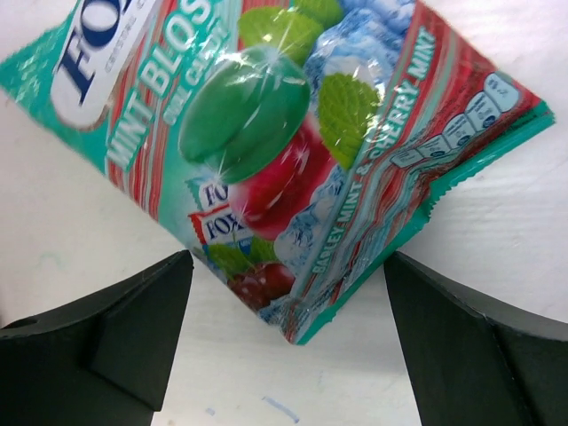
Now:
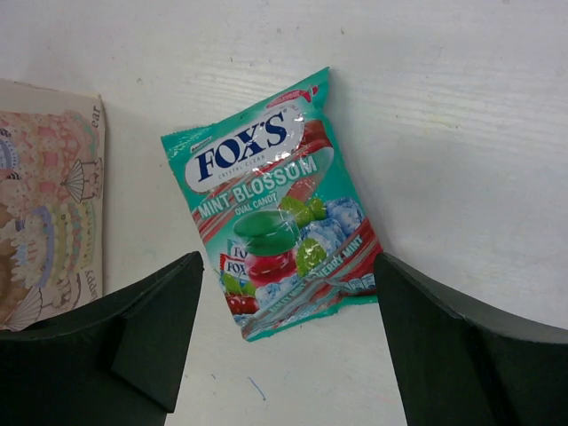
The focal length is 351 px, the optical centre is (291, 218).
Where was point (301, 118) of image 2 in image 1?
out of view
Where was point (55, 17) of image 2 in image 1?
out of view
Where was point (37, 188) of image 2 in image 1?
out of view
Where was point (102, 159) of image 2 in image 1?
out of view
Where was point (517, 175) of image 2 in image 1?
out of view
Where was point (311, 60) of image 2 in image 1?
out of view
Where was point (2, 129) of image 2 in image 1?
out of view
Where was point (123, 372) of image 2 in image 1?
on the gripper
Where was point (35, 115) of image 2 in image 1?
out of view
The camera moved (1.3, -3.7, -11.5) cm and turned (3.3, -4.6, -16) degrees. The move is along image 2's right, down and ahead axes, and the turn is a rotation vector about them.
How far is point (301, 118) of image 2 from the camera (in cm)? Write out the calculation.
Same point in image 1: out of view, so can't triangulate
Depth by eye: about 20.7 cm
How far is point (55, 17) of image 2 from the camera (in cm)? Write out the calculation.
Same point in image 1: out of view, so can't triangulate
Depth by eye: about 30.0 cm
